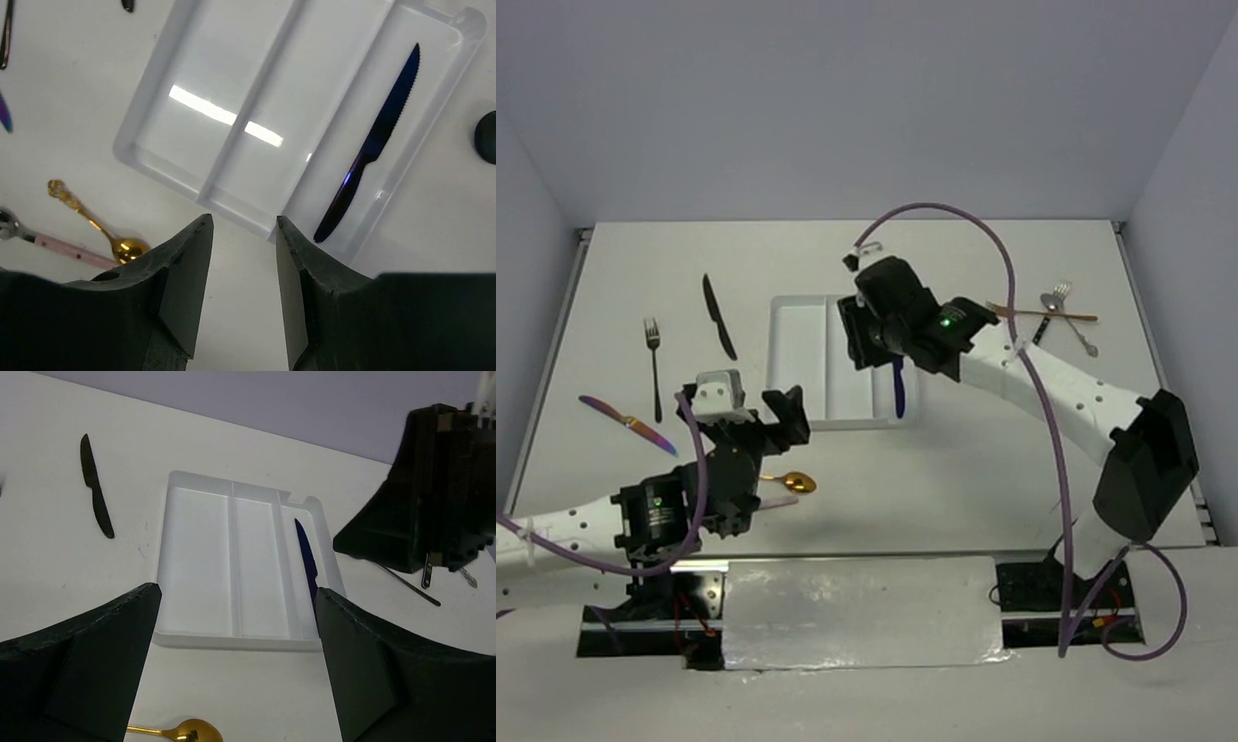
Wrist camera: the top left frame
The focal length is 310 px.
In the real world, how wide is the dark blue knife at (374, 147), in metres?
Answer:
0.019 metres.
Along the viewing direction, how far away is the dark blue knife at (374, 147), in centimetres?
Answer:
30.1 centimetres.
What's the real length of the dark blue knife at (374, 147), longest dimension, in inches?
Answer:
8.0 inches.
